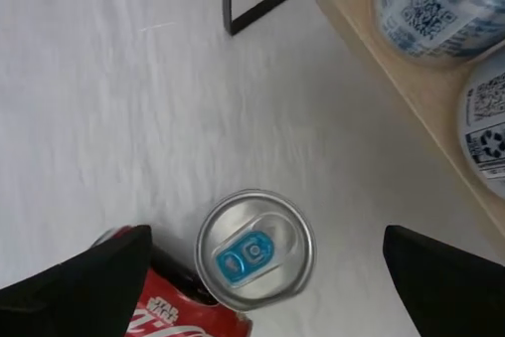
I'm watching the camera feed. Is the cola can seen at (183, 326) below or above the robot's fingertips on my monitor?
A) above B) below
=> B) below
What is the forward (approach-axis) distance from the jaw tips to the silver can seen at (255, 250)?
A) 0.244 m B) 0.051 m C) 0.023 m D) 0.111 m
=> C) 0.023 m
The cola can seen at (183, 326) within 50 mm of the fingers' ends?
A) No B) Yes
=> A) No
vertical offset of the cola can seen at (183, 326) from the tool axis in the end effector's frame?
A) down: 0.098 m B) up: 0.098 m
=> A) down: 0.098 m
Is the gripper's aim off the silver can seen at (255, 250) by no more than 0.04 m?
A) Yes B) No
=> A) Yes
